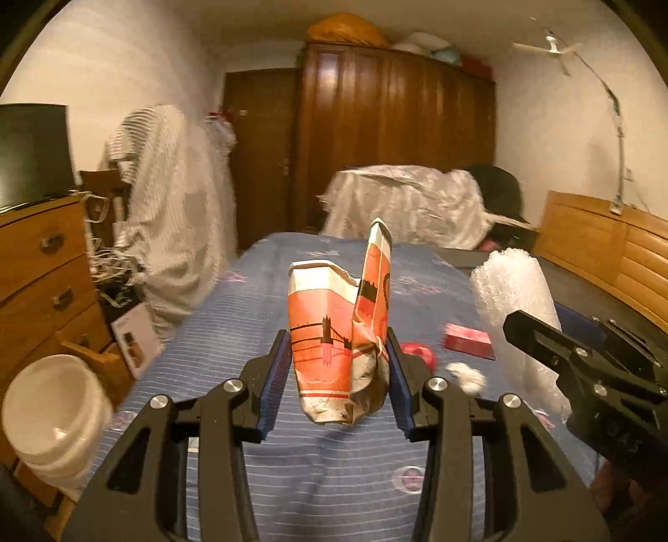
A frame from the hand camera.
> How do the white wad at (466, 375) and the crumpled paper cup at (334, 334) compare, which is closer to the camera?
crumpled paper cup
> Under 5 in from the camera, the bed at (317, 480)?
No
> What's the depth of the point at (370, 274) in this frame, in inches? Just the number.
4.6
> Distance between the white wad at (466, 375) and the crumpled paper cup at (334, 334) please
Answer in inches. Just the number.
14.5
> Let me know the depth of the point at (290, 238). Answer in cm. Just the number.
121.9
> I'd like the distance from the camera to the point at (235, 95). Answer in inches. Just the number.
82.1
